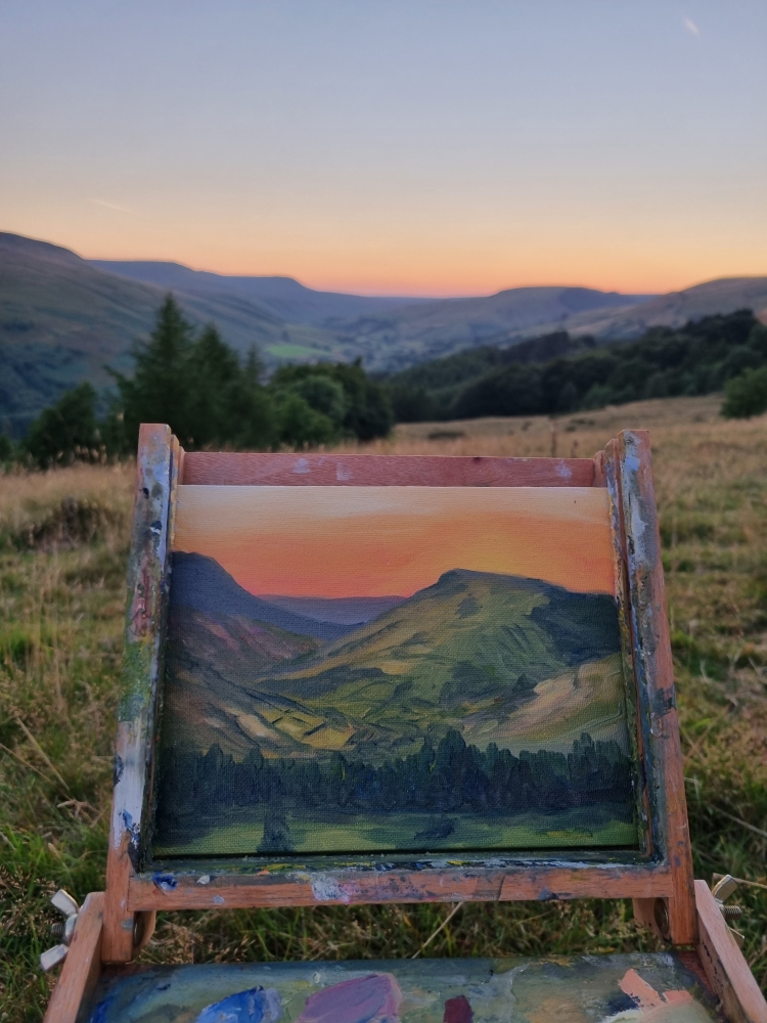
For a two-finger grasp, how wide is the canvas at (395, 674), in inches?
10.8 in
Edge to edge, how wide is the paint-smeared easel frame at (401, 871), in inches?
12.4 in
How far apart are the canvas at (395, 674) and the metal screw at (60, 930) in real space, point to point, in inches?
9.2 in
